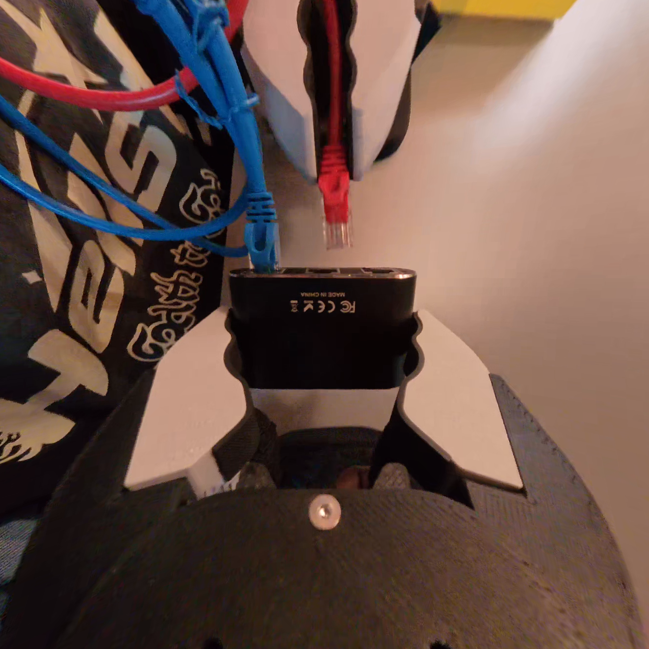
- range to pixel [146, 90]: 0.102 meters
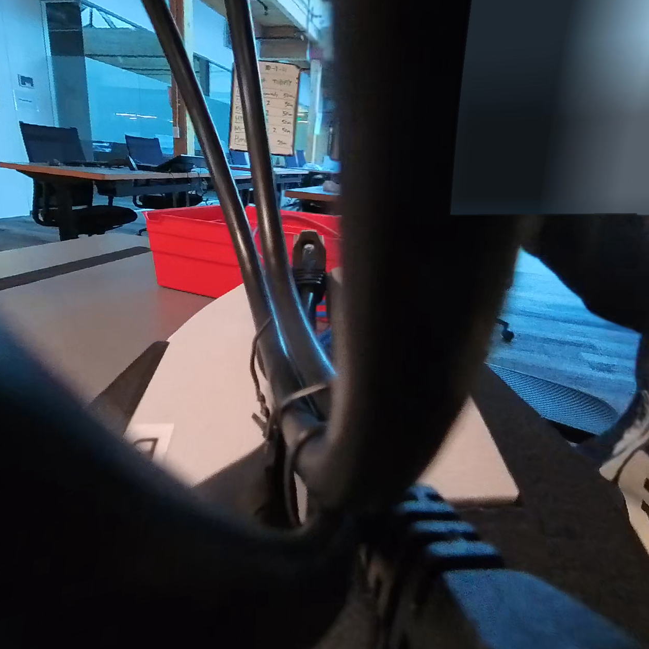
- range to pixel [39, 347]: 0.371 meters
